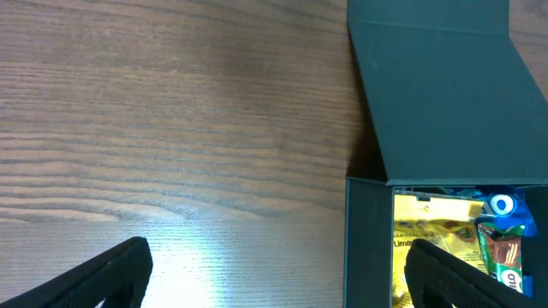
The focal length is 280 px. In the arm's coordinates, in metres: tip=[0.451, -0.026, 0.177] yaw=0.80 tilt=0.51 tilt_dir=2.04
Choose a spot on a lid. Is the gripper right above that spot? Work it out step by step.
Lid: at (457, 102)
Going straight down, the gripper lands at: (241, 191)
Error right in the image: about 0.199 m
Error up in the image: about 0.088 m
Image right, in the arm's axes = (cos(yaw), sin(yaw)) = (cos(0.80), sin(0.80)) = (0.697, 0.717)
Image up, in the arm's axes = (-sin(yaw), cos(yaw)) = (-0.717, 0.697)
Move = error right * image right + error up * image up = 0.199 * (0.697, 0.717) + 0.088 * (-0.717, 0.697) = (0.076, 0.204) m
New position = tip + move = (0.451, -0.026) + (0.076, 0.204) = (0.527, 0.178) m
Length of the move = sqrt(0.076^2 + 0.204^2) = 0.218 m
Lined up (within 0.02 m)? 0.218 >= 0.02, so no
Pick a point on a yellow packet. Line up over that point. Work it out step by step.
Yellow packet: at (451, 234)
Going straight down, the gripper lands at: (241, 191)
Error right in the image: about 0.181 m
Error up in the image: about -0.032 m
Image right, in the arm's axes = (cos(yaw), sin(yaw)) = (cos(0.80), sin(0.80)) = (0.697, 0.717)
Image up, in the arm's axes = (-sin(yaw), cos(yaw)) = (-0.717, 0.697)
Move = error right * image right + error up * image up = 0.181 * (0.697, 0.717) + (-0.032) * (-0.717, 0.697) = (0.149, 0.107) m
New position = tip + move = (0.451, -0.026) + (0.149, 0.107) = (0.600, 0.081) m
Length of the move = sqrt(0.149^2 + 0.107^2) = 0.183 m
Lined up already (within 0.02 m)? 0.183 >= 0.02, so no
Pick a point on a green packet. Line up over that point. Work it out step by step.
Green packet: at (499, 242)
Going straight down, the gripper lands at: (241, 191)
Error right in the image: about 0.216 m
Error up in the image: about -0.037 m
Image right, in the arm's axes = (cos(yaw), sin(yaw)) = (cos(0.80), sin(0.80)) = (0.697, 0.717)
Image up, in the arm's axes = (-sin(yaw), cos(yaw)) = (-0.717, 0.697)
Move = error right * image right + error up * image up = 0.216 * (0.697, 0.717) + (-0.037) * (-0.717, 0.697) = (0.177, 0.129) m
New position = tip + move = (0.451, -0.026) + (0.177, 0.129) = (0.628, 0.103) m
Length of the move = sqrt(0.177^2 + 0.129^2) = 0.219 m
Lined up already (within 0.02 m)? 0.219 >= 0.02, so no
